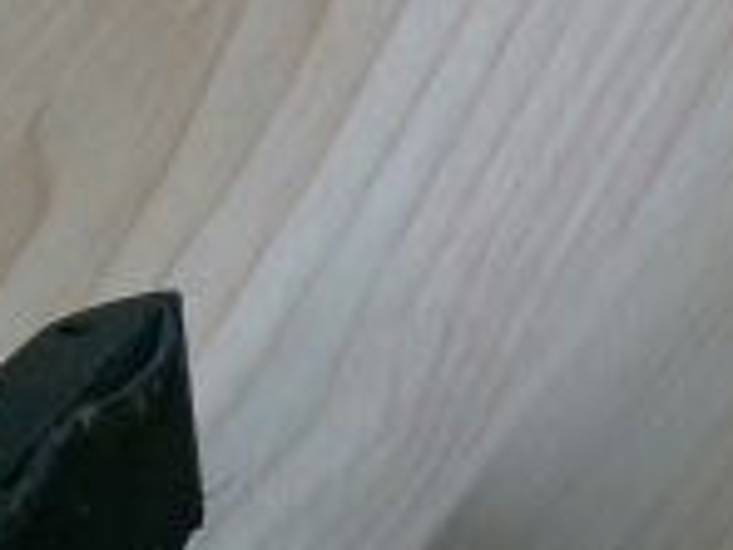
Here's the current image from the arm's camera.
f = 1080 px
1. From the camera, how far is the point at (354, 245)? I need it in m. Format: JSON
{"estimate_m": 0.140}
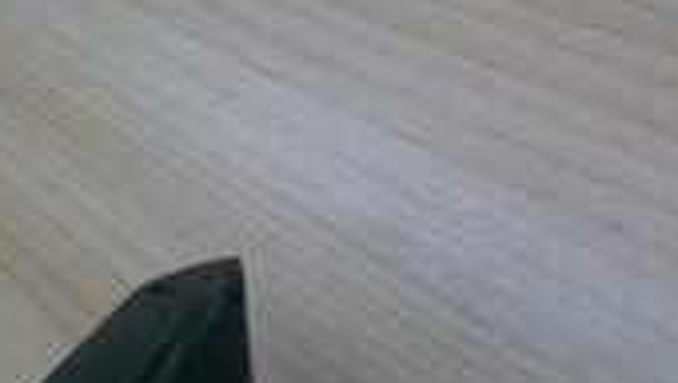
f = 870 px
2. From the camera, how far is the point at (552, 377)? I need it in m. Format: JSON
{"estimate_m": 0.104}
